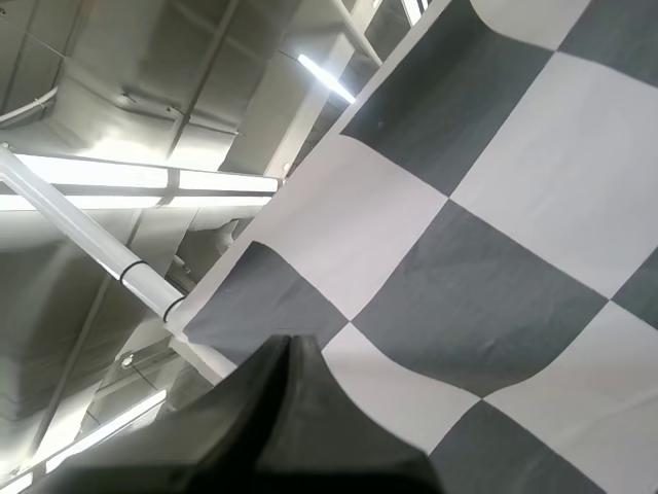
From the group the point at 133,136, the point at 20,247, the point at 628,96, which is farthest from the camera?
the point at 133,136

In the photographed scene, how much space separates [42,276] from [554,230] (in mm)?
2215

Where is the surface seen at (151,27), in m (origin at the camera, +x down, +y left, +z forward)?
(-0.913, 0.771, 1.651)

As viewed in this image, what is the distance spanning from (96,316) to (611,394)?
2.627 meters

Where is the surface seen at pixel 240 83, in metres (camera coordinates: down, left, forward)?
(-0.917, 0.545, 2.252)

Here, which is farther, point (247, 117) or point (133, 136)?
point (247, 117)

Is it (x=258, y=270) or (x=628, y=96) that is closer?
(x=628, y=96)

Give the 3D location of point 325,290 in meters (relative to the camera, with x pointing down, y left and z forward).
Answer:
(0.044, 0.011, 0.397)

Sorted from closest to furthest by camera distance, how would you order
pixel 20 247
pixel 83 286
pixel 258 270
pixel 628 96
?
pixel 628 96 < pixel 258 270 < pixel 20 247 < pixel 83 286

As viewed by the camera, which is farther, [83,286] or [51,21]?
[83,286]

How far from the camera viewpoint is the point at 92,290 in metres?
2.181

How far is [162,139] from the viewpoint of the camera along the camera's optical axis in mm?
2086

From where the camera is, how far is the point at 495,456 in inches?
14.10

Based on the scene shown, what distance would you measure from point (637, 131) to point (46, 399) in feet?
10.398

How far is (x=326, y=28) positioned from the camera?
2.494 meters

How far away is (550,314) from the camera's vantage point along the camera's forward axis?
32.7 centimetres

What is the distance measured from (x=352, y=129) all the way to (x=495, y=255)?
180 mm

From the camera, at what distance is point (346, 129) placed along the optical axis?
0.396m

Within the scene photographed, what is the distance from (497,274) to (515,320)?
0.137ft

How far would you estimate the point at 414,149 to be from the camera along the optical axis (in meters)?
0.372

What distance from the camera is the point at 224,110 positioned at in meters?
2.294

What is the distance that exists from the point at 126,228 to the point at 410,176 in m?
2.125

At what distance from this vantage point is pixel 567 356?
327 mm
